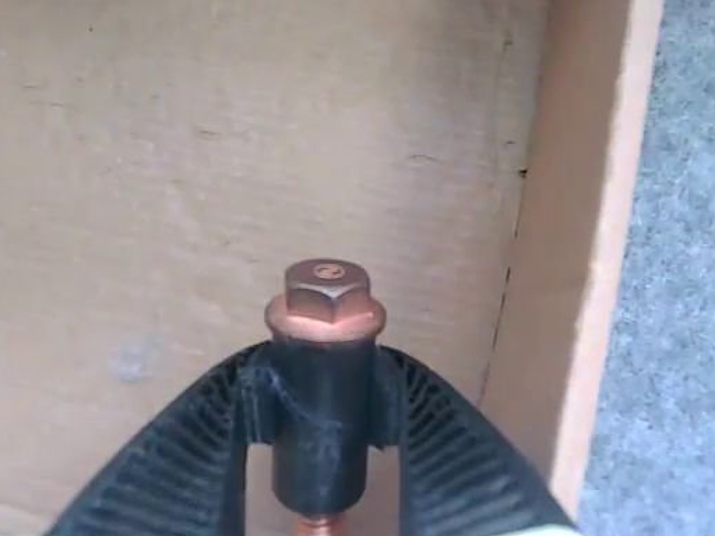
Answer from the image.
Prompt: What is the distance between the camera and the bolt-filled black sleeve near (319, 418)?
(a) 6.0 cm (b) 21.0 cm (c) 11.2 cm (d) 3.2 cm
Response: c

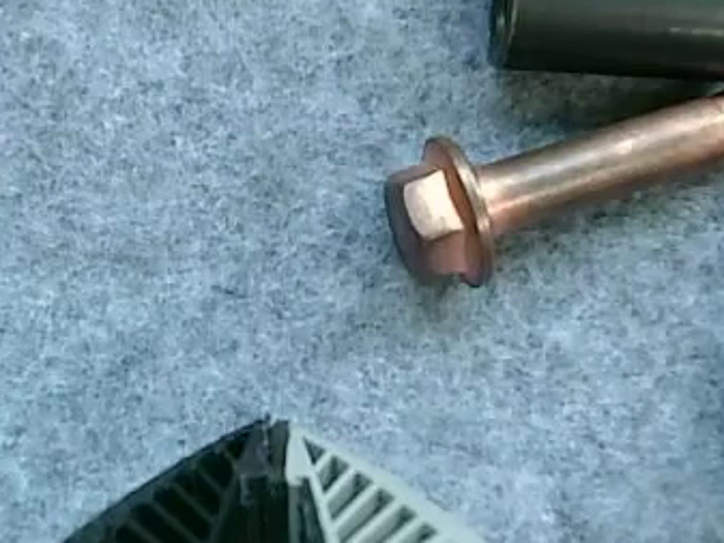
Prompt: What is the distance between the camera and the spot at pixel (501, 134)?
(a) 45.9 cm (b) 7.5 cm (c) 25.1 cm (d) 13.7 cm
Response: d

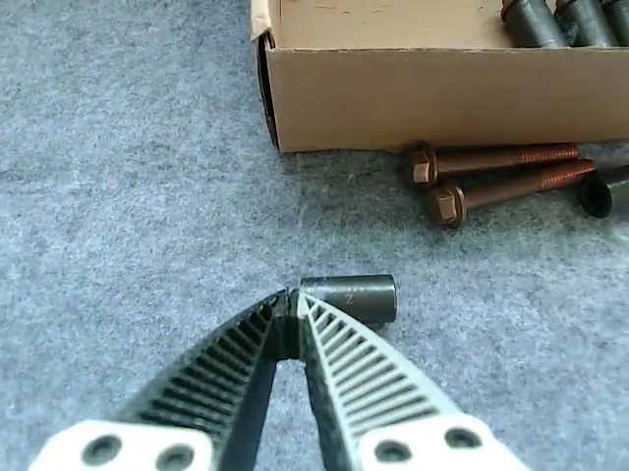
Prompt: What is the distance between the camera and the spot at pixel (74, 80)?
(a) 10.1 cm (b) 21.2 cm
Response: b

